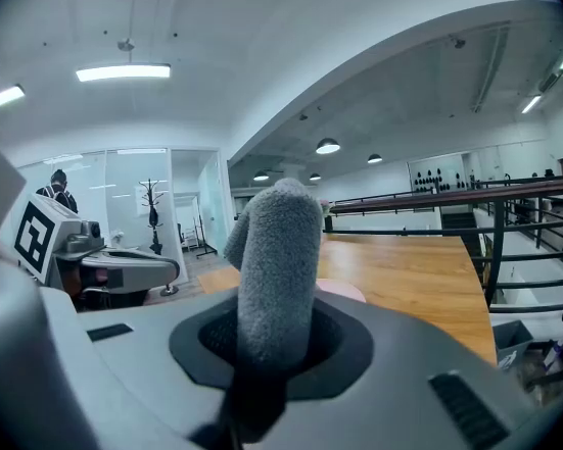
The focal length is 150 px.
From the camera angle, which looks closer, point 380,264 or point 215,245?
point 380,264

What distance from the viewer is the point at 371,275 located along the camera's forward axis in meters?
0.530

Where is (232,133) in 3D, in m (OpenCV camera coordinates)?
(-1.025, -1.901, 2.776)

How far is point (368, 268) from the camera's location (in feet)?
1.896

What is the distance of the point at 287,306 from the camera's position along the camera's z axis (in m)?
0.069

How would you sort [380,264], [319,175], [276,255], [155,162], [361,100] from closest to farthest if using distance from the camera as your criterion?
[276,255] → [380,264] → [155,162] → [361,100] → [319,175]

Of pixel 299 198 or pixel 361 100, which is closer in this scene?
pixel 299 198

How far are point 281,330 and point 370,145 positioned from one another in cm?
628.4

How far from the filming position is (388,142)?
4.168 metres

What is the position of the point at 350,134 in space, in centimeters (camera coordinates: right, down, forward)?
(224.9, -286.0, 417.2)

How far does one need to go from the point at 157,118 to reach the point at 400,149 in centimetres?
674.3

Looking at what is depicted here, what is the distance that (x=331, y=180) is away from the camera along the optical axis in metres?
5.994

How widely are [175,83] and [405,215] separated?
24.002ft

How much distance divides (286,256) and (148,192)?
292.6cm

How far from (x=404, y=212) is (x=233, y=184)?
20.413 ft

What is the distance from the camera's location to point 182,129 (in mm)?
2320

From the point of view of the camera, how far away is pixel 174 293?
83.53 inches

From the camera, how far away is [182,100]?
85.08 inches

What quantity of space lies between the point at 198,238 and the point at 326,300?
5692 mm

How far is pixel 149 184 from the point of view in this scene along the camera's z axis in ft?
6.437

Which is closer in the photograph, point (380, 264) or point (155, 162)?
point (380, 264)

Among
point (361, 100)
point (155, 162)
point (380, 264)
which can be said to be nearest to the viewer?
point (380, 264)

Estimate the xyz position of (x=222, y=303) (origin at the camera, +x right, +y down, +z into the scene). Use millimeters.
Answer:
(-31, 43, 76)
